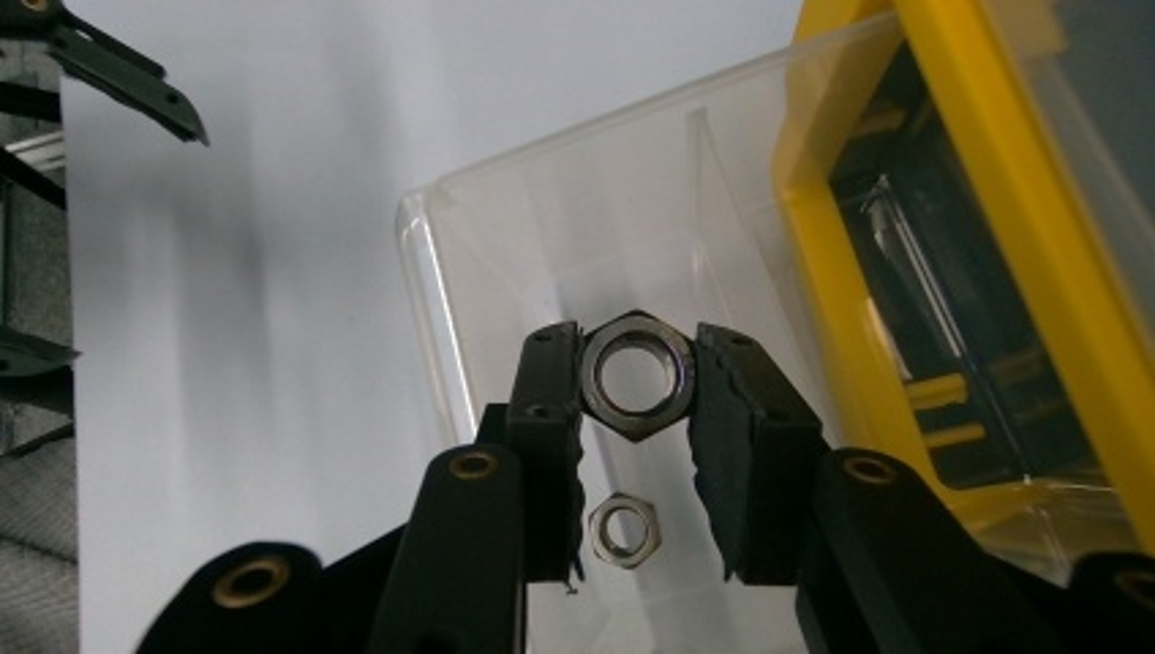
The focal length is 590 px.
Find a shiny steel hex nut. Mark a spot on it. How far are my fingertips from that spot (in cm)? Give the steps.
Where the fingertips would meet: pixel (623, 361), depth ≈ 11.2 cm
Shiny steel hex nut: pixel (619, 554), depth ≈ 17.9 cm
Forward = object depth − fingertip depth = 17.9 − 11.2 = 6.7 cm
Right of the fingertips ≈ 0.4 cm
Down from the fingertips ≈ 6.2 cm
Total distance = √(forward² + right² + down²) = √(6.7² + 0.4² + 6.2²) = 9.1 cm
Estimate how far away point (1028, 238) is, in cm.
10.1
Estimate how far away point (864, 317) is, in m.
0.187
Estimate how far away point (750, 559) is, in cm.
7.7
